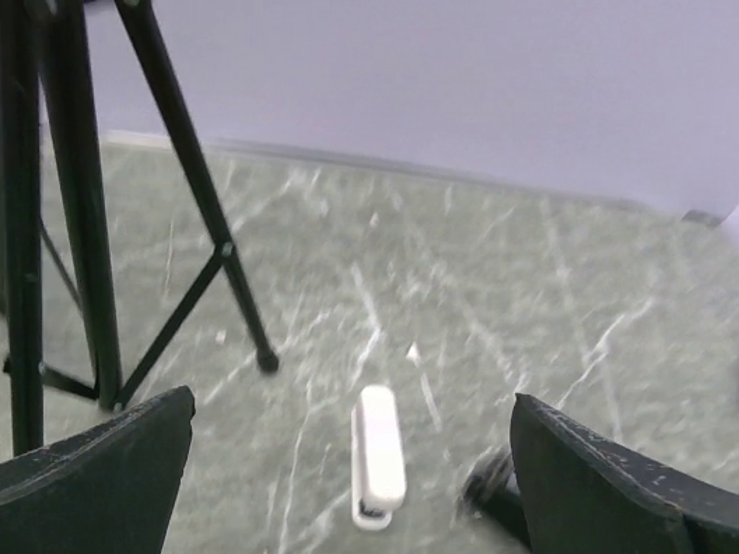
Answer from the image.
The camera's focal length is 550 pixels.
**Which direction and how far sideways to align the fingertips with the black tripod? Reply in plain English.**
0.109 metres left, approximately.

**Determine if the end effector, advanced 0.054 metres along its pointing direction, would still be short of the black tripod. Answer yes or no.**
Yes

